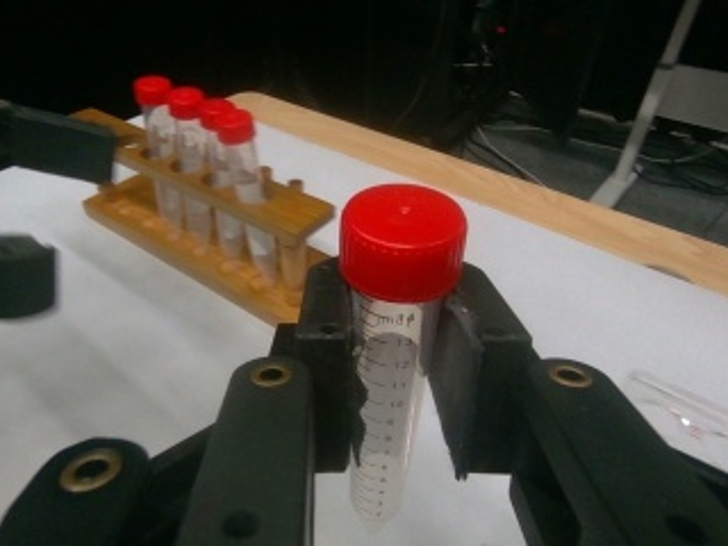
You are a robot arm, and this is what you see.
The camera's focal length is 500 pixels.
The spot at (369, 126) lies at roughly 167.9 centimeters from the camera.
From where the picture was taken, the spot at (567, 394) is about 6.5 centimeters away.
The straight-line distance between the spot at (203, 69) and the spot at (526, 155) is 113.8 centimeters.
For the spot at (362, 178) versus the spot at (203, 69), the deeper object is the spot at (203, 69).
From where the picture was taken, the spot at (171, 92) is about 28.1 centimeters away.
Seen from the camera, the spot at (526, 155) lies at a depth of 180.6 centimeters.
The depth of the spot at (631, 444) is 5.6 centimeters.
